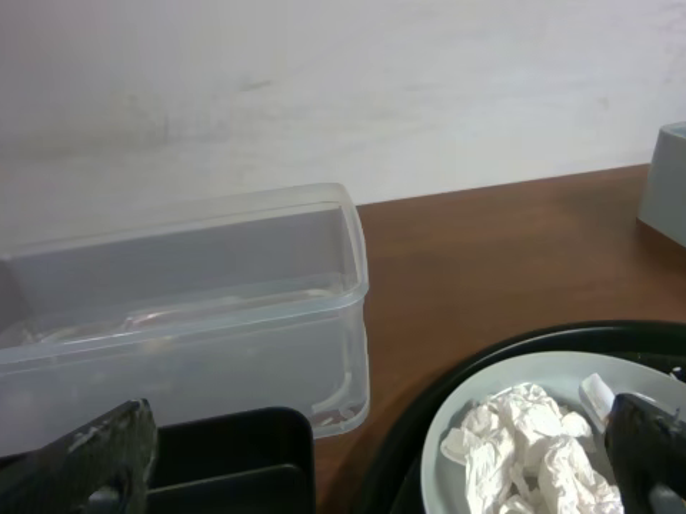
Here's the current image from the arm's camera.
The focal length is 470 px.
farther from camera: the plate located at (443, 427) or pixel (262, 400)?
pixel (262, 400)
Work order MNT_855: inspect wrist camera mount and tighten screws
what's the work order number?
MNT_855
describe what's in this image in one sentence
A clear plastic container and a black compartment tray sit on a brown wooden table by a white wall, next to a pale plate of crumpled white tissue resting on a round black tray, with dark gripper fingers at the lower edges.
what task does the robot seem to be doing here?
Probably clearing crumpled tissue off a plate
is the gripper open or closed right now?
open
